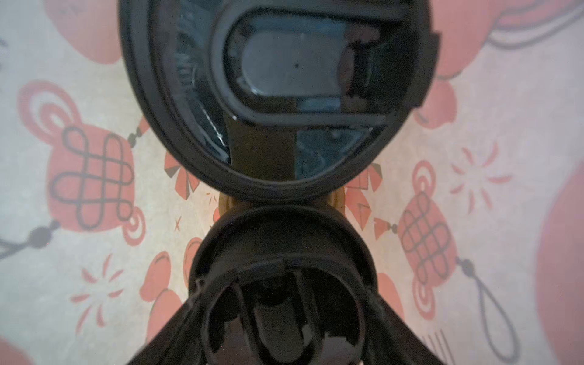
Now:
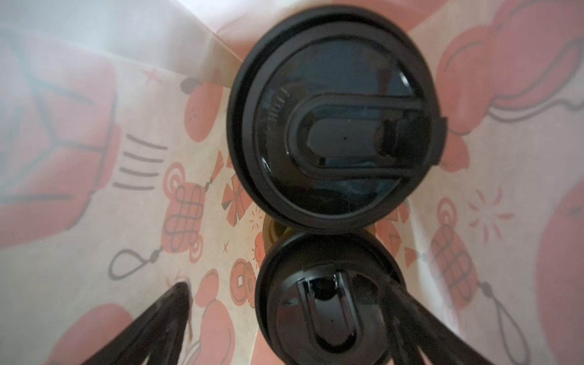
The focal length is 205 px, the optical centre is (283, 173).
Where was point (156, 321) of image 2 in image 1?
on the gripper
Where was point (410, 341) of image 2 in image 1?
on the gripper
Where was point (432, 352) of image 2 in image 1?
on the gripper
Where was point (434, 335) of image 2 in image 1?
on the gripper
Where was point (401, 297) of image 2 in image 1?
on the gripper
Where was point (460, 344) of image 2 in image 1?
on the gripper
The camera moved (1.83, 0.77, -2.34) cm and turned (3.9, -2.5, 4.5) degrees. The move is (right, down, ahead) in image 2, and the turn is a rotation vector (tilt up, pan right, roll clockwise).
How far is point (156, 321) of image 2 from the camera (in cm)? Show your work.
In image 1: it moves with the camera, so can't triangulate
Depth by eye ≈ 7.2 cm
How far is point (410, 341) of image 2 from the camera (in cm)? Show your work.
In image 1: it moves with the camera, so can't triangulate
Depth by eye ≈ 7.6 cm
